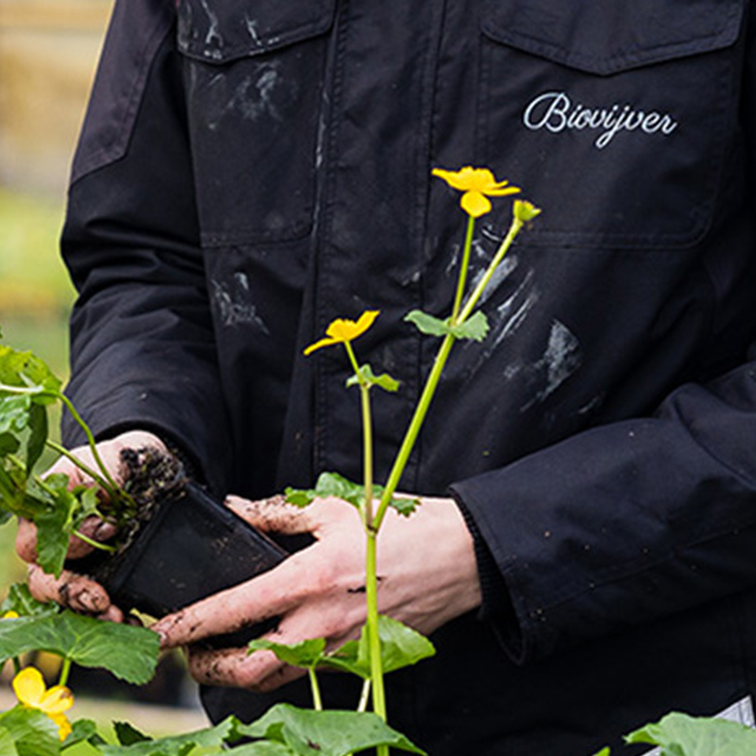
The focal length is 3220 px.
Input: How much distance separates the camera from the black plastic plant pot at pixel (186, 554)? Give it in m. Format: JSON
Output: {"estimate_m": 1.77}
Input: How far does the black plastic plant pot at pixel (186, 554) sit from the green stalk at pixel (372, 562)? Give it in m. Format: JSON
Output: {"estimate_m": 0.20}
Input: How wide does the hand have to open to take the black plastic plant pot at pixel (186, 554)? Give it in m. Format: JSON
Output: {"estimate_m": 0.09}
